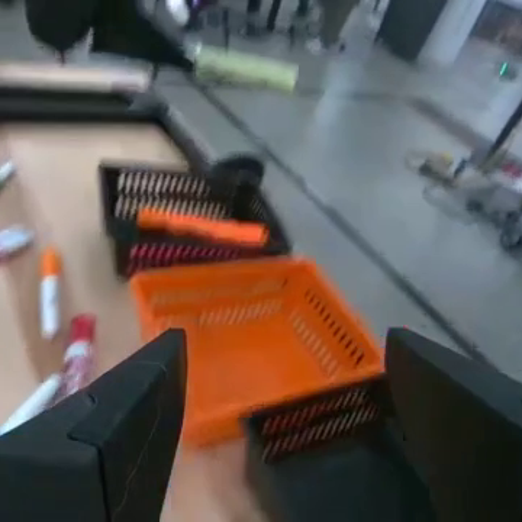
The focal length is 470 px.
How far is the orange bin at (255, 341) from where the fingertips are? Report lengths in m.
0.27
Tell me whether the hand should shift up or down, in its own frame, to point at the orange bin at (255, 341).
down
